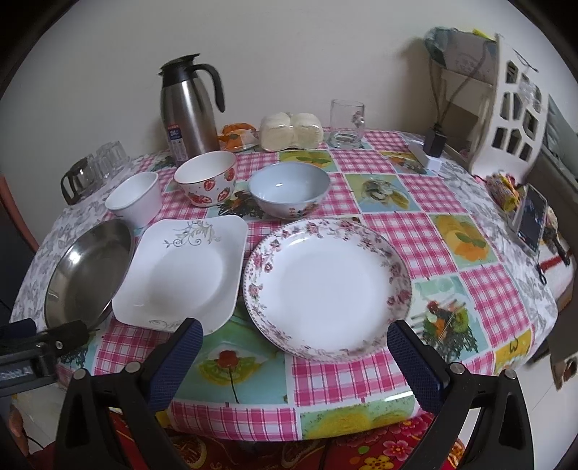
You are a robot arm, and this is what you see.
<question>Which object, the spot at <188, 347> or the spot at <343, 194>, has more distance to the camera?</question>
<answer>The spot at <343, 194>, I'd say.</answer>
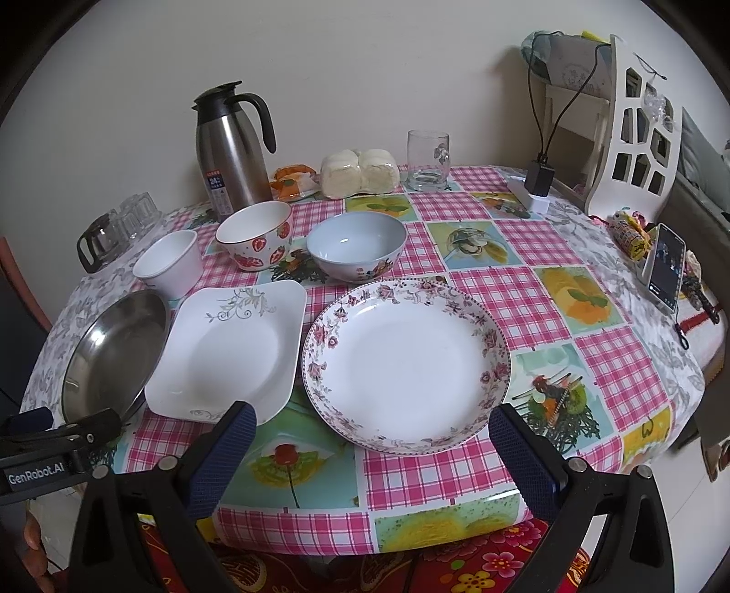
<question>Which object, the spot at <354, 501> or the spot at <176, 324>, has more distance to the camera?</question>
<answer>The spot at <176, 324>, I'd say.</answer>
